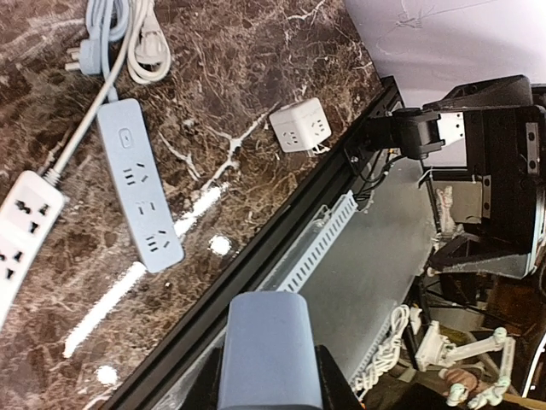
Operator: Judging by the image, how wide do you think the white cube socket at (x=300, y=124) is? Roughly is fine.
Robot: About 71 mm
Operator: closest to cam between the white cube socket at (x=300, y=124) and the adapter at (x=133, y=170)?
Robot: The adapter
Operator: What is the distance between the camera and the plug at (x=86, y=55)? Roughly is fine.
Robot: About 216 mm
